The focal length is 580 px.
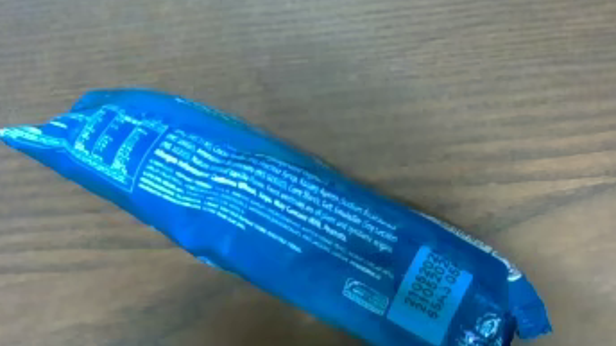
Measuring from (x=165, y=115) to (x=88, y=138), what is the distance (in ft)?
0.081

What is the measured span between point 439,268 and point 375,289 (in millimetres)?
20

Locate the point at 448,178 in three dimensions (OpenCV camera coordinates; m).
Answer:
(0.054, 0.002, 0.216)

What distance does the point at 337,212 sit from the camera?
0.170 metres

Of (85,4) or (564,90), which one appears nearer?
(564,90)

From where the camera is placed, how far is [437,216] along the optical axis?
0.210 metres

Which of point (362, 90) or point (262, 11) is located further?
point (262, 11)

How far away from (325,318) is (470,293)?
46 millimetres

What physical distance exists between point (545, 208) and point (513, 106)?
46mm

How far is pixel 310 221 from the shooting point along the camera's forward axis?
0.173 metres

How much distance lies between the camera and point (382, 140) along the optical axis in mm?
228

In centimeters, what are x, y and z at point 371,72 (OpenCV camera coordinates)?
(2.7, -4.1, 24.3)

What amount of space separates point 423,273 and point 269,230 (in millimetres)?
49

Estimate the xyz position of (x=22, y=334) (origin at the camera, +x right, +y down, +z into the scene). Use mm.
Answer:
(-96, 55, 212)

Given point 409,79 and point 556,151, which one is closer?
point 556,151

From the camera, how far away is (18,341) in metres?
0.211

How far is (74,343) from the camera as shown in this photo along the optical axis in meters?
0.208

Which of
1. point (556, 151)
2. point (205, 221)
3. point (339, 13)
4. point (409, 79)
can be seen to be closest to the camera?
point (205, 221)

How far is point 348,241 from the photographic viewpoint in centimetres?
16.8

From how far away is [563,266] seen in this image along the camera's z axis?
0.637ft

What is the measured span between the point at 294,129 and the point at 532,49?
106 millimetres

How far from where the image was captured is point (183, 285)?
21.2cm

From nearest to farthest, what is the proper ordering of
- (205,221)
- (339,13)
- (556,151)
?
(205,221)
(556,151)
(339,13)
